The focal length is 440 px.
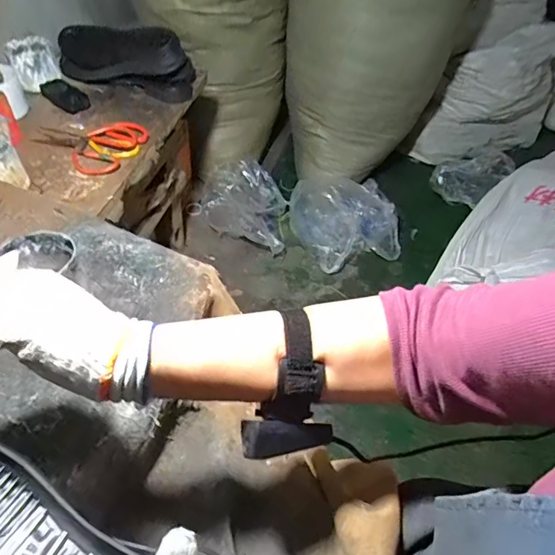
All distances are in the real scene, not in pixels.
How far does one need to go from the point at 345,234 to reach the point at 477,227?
1.275 feet

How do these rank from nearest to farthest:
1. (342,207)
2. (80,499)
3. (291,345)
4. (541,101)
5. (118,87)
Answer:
(291,345) → (80,499) → (118,87) → (342,207) → (541,101)

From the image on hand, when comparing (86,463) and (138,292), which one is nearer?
(86,463)

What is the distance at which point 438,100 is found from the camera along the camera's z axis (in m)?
1.595

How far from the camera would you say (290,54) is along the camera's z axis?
5.000 ft

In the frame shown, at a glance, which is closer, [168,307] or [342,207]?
[168,307]

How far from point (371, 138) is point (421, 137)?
0.335 metres

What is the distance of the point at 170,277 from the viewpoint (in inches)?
23.10

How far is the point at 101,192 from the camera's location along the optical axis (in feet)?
2.508

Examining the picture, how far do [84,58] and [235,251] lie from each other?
0.630 metres

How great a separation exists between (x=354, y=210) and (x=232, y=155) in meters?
0.498

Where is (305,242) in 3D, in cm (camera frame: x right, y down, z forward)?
(9.1, -11.3, 144.2)

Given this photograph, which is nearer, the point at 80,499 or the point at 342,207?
the point at 80,499

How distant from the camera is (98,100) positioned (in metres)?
0.998

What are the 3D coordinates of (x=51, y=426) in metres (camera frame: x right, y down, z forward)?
(-0.227, 0.150, 0.447)

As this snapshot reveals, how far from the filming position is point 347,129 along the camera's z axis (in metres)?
1.456

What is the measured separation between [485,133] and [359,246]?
75.1 centimetres

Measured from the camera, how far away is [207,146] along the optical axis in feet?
4.929

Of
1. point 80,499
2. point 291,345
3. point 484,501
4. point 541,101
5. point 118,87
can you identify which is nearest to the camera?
point 484,501

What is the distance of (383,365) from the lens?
34.1 centimetres

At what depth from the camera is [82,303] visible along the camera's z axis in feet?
1.054

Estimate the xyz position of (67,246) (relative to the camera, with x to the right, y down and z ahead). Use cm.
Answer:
(-25.1, -3.7, 53.0)

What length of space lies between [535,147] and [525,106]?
0.284 metres
